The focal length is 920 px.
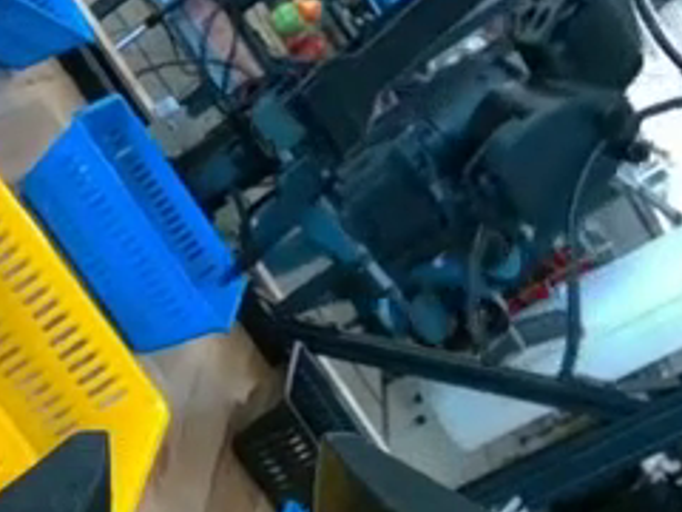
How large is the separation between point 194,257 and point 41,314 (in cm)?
25.4

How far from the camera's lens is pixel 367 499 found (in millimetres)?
88

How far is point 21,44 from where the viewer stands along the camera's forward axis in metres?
0.577

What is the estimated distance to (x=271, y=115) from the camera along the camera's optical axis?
70.6cm

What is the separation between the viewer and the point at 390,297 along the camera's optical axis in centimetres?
60.8

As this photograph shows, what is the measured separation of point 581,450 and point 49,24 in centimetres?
52.3

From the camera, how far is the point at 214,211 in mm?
754

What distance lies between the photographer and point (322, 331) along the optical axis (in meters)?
0.770

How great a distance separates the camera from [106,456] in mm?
92

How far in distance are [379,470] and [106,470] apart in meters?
0.028

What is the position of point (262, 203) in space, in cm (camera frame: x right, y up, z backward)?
(-6.4, 4.1, -72.9)

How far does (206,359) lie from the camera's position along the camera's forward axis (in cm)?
64.2

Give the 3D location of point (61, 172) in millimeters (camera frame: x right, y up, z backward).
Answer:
(-161, 49, -513)

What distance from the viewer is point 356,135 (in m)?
0.687

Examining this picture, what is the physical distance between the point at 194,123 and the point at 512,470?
0.398m

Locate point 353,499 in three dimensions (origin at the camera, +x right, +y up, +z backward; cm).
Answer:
(0.1, -2.4, -9.2)
